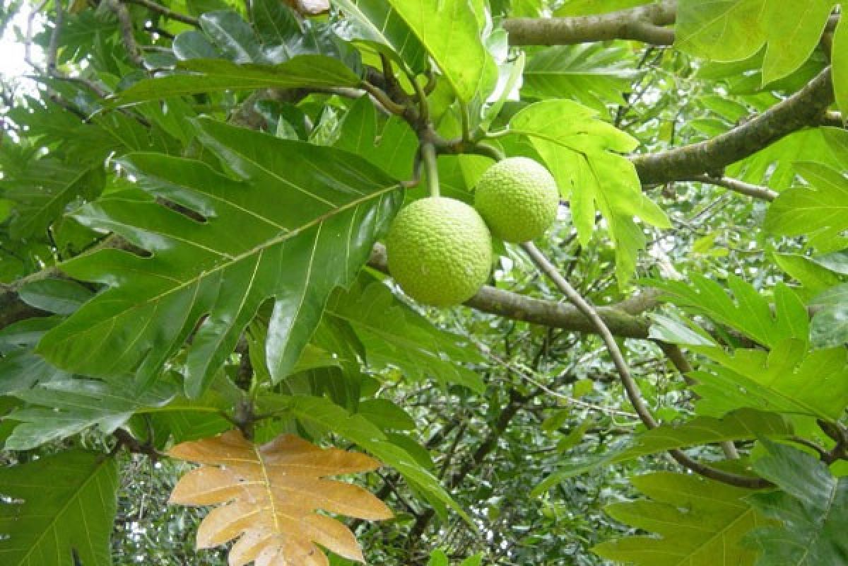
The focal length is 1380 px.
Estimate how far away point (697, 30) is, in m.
1.475
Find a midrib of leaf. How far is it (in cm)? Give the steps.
Location: (243, 255)
Endpoints: (58, 342), (396, 187)
Apparent size = sqrt((396 - 58)**2 + (342 - 187)**2) = 372 px
Real size ~ 40.6 cm
Distance from the camera = focal length * real size / apparent size = 1380 * 40.6 / 372 = 150.6 cm
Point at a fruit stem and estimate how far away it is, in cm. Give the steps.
Location: (431, 167)
Endpoints: (427, 141), (435, 198)
Apparent size = sqrt((435 - 427)**2 + (198 - 141)**2) = 58 px
Real size ~ 6.3 cm
Distance from the camera = focal length * real size / apparent size = 1380 * 6.3 / 58 = 149.9 cm
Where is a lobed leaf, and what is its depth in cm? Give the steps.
Location: (222, 255)
Endpoints: (42, 351), (380, 170)
Apparent size = sqrt((380 - 42)**2 + (351 - 170)**2) = 383 px
Real size ~ 41.3 cm
Distance from the camera = focal length * real size / apparent size = 1380 * 41.3 / 383 = 148.8 cm
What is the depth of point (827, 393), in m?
1.575
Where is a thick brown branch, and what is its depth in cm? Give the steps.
Location: (551, 310)
Endpoints: (368, 264), (648, 325)
Apparent size = sqrt((648 - 368)**2 + (325 - 264)**2) = 287 px
Real size ~ 43.1 cm
Distance from the camera = focal length * real size / apparent size = 1380 * 43.1 / 287 = 207.2 cm
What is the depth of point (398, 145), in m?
1.723
